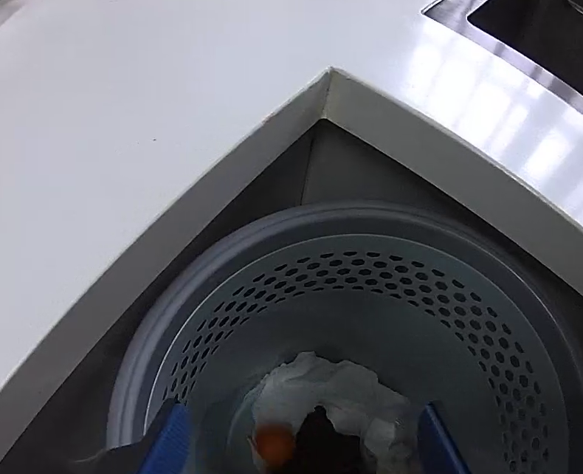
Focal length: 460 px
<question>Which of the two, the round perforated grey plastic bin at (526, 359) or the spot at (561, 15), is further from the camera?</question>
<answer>the spot at (561, 15)</answer>
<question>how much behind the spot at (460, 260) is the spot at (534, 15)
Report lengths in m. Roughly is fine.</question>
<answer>about 0.24 m</answer>
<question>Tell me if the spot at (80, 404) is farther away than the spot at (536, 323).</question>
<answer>no</answer>
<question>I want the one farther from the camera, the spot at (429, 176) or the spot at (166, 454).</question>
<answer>the spot at (429, 176)</answer>
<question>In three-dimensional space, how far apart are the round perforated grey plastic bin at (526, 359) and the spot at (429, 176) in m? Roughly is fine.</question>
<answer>about 0.13 m</answer>
